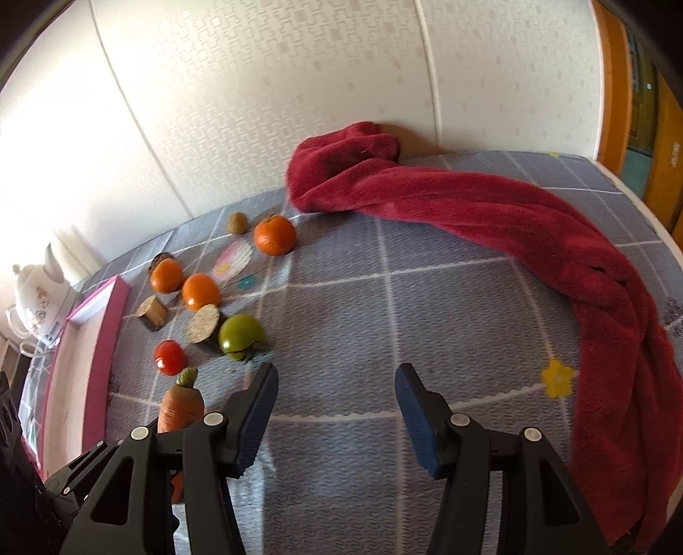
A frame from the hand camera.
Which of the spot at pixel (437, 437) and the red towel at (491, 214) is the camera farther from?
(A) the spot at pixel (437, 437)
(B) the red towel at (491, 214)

(B) the red towel at (491, 214)

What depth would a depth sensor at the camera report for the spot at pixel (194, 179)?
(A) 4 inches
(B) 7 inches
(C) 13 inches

(C) 13 inches

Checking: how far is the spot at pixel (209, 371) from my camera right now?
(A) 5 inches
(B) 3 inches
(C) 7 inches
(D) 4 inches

(C) 7 inches

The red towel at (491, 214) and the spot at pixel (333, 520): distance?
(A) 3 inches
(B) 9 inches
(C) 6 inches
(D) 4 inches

(B) 9 inches

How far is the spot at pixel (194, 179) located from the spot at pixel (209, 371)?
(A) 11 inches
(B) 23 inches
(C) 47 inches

(A) 11 inches

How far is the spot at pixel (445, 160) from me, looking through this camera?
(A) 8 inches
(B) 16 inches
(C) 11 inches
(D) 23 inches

(C) 11 inches

